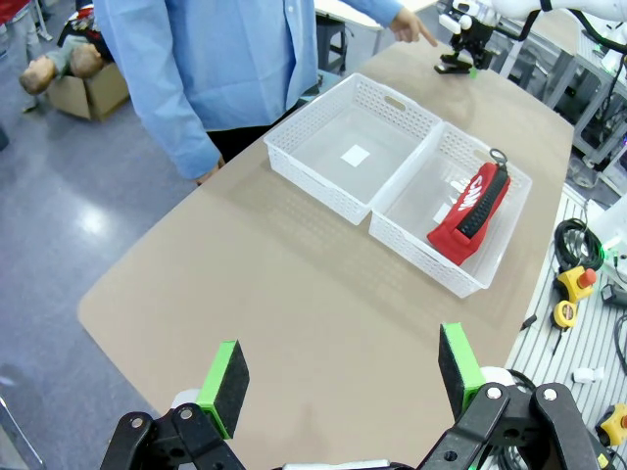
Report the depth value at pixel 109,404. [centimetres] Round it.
115

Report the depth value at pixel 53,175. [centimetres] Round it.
168

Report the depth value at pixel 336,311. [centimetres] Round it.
52

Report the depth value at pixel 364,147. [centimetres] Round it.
69

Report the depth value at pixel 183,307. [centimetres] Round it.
50

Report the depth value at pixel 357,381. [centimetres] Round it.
47

